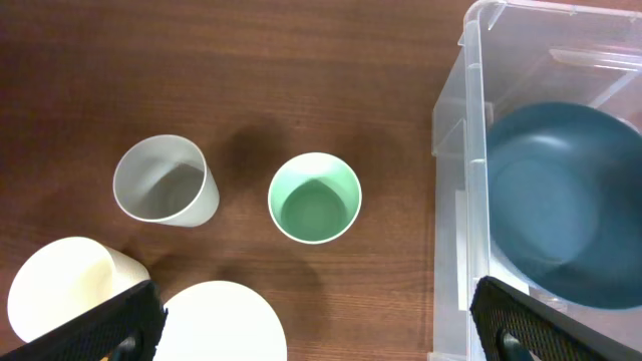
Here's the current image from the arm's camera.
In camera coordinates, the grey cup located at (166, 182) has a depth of 33.6 cm.
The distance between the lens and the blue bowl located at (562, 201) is 35.7 cm.
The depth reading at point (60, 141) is 37.2 cm.
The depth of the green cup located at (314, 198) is 34.9 cm.
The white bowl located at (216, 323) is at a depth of 30.7 cm.
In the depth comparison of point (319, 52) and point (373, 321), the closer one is point (373, 321).
